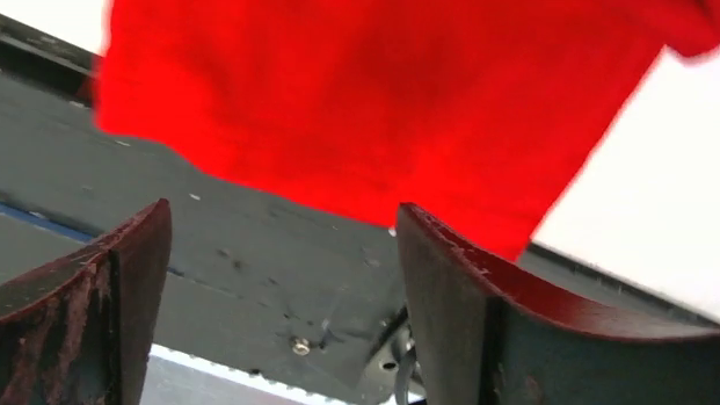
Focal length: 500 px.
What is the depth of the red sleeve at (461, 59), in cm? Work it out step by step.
Real size ~ 17.0 cm
Edges: (102, 59), (655, 59)
Size in the image = 655 - 102 = 553 px
Distance = focal length * real size / size in the image = 500 * 17.0 / 553 = 15.4 cm
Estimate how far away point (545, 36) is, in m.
0.147
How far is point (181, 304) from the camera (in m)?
0.226
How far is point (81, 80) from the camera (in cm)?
17.0
